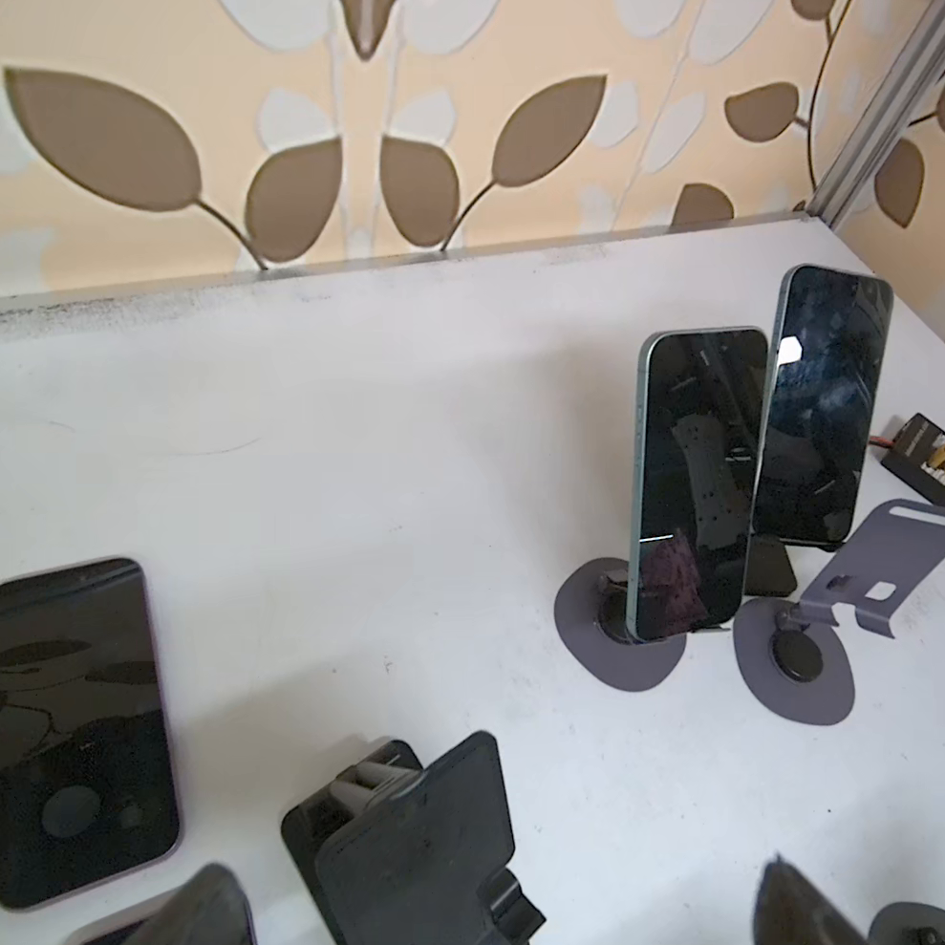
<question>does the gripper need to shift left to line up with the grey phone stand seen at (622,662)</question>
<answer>No</answer>
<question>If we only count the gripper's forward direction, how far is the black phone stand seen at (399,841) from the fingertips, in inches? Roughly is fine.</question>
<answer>About 3 inches</answer>
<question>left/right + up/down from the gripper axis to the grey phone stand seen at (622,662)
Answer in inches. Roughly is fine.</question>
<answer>3 inches to the right, 6 inches down</answer>
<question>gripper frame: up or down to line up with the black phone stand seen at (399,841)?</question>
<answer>Down</answer>
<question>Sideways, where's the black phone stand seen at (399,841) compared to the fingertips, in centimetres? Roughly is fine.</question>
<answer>3 centimetres to the left</answer>
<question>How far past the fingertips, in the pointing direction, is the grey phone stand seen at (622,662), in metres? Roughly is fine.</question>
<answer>About 0.25 metres</answer>
